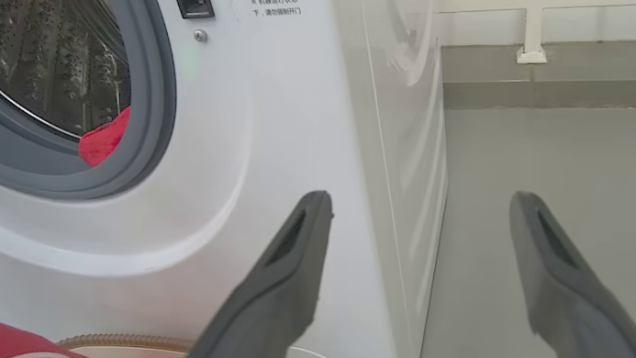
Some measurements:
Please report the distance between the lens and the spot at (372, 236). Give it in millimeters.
About 347 millimeters.

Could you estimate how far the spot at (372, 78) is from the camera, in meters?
About 0.326 meters.

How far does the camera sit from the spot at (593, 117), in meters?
About 0.958 meters.

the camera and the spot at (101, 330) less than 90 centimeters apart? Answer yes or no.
Yes.

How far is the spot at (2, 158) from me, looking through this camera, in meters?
About 0.477 meters.

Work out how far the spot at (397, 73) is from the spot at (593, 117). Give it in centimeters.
About 79.8 centimeters.

